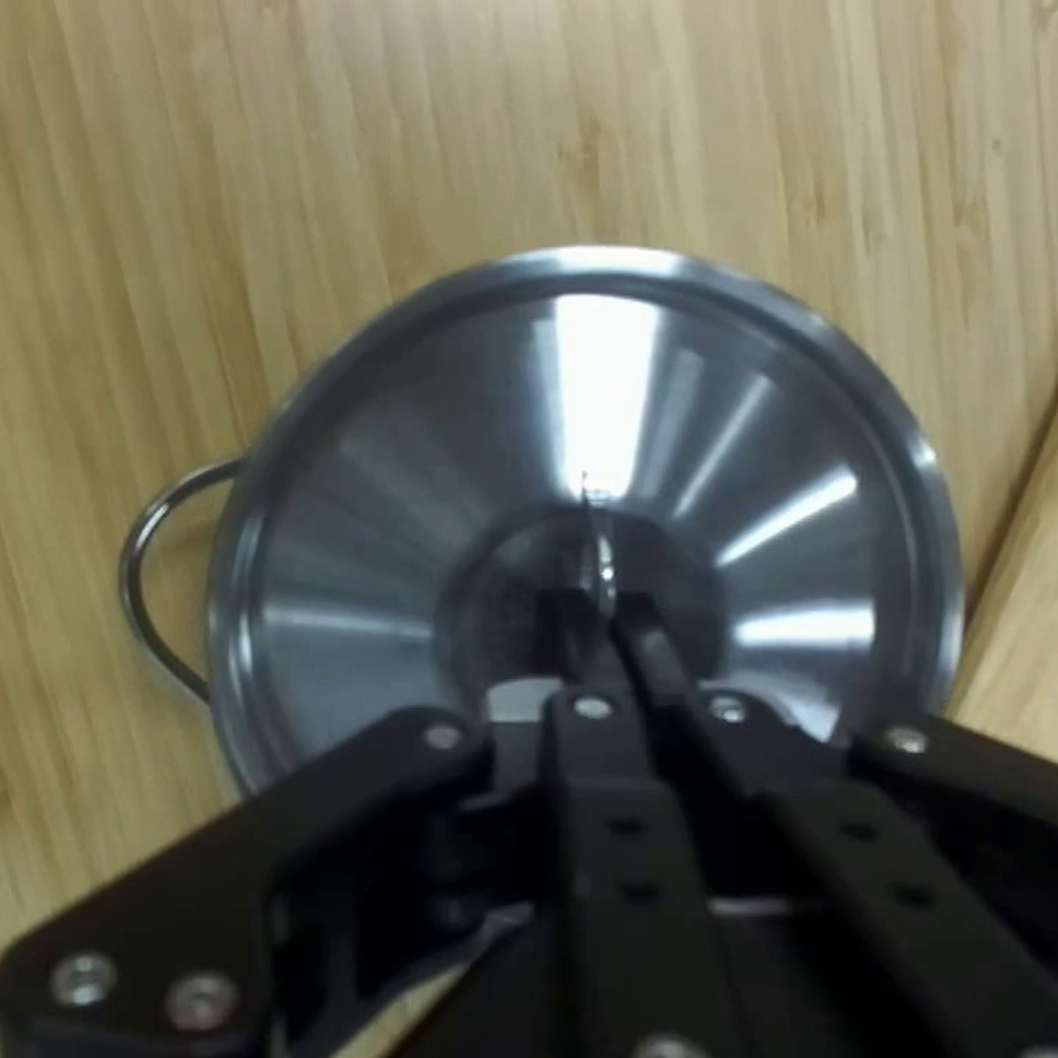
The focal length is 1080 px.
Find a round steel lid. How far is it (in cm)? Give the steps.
Location: (604, 394)
Endpoints: (220, 535), (938, 471)
Apparent span = sqrt((938 - 220)^2 + (535 - 471)^2) = 721 px
True span ≈ 11.4 cm
Distance from the camera = focal length * true span / apparent span = 1080 * 11.4 / 721 = 17.1 cm
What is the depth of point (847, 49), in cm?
22.8
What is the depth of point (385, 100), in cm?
22.4
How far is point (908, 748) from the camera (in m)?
0.118
